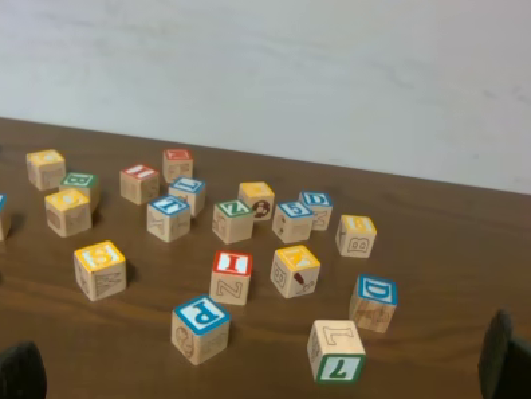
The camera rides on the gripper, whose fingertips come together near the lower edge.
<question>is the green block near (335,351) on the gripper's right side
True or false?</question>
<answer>true</answer>
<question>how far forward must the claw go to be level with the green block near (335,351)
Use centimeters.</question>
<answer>approx. 15.2 centimeters</answer>
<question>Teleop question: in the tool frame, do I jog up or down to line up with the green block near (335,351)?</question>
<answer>down</answer>
